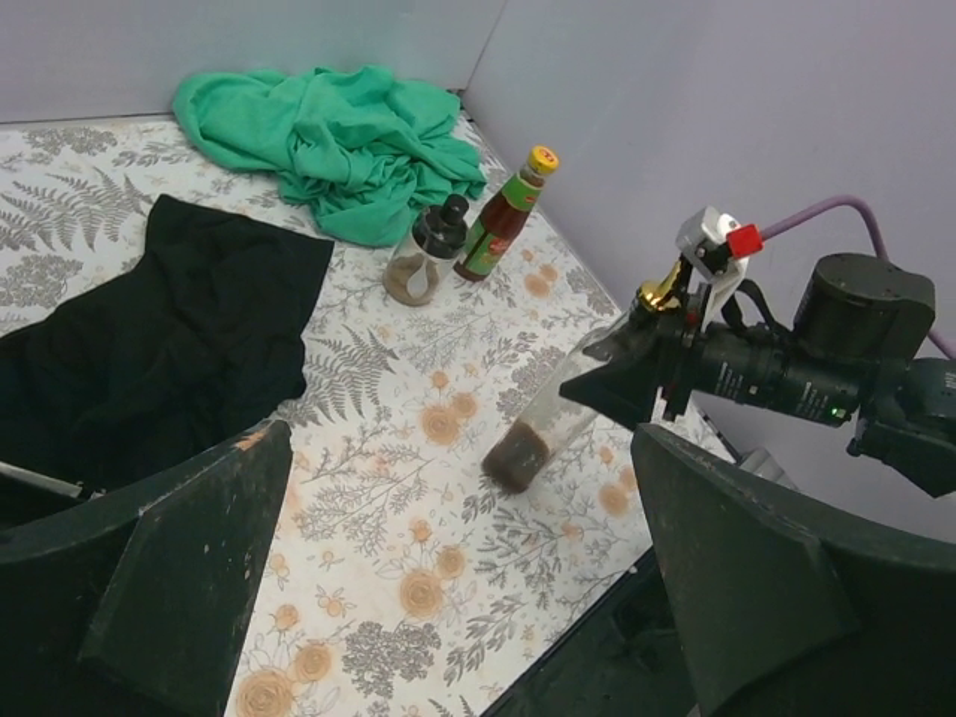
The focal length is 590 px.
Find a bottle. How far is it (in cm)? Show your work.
Location: (502, 217)
Endpoints: (489, 201), (523, 225)
Size in pixels = √((523 − 489)² + (225 − 201)²) = 42 px
True size ≈ 4.8 cm
Distance from the camera = focal length × true size ÷ size in pixels = 590 × 4.8 ÷ 42 = 67.4 cm
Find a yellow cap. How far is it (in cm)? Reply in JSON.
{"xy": [542, 160], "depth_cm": 61.5}
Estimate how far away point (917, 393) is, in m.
0.38
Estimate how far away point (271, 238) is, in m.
0.56
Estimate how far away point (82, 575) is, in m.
0.07
